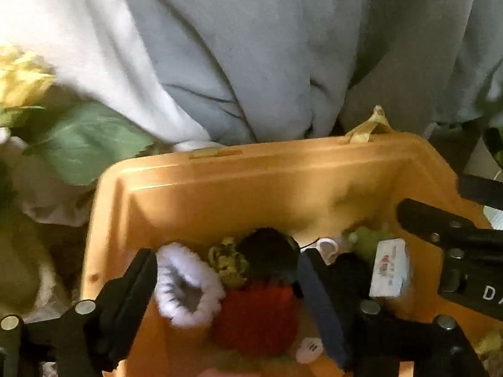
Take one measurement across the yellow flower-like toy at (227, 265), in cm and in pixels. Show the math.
Real size ≈ 2.6 cm
Endpoints: (216, 272), (243, 256)
Size in the image = √((243 − 216)² + (272 − 256)²) = 31 px
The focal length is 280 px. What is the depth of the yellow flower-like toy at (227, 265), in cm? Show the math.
Distance from the camera = focal length × real size / size in the image = 280 × 2.6 / 31 = 23.5 cm
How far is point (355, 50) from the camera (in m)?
0.220
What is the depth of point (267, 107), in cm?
24.8
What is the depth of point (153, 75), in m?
0.287
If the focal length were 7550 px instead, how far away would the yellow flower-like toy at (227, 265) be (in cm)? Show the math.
Distance from the camera = focal length × real size / size in the image = 7550 × 2.6 / 31 = 633.2 cm
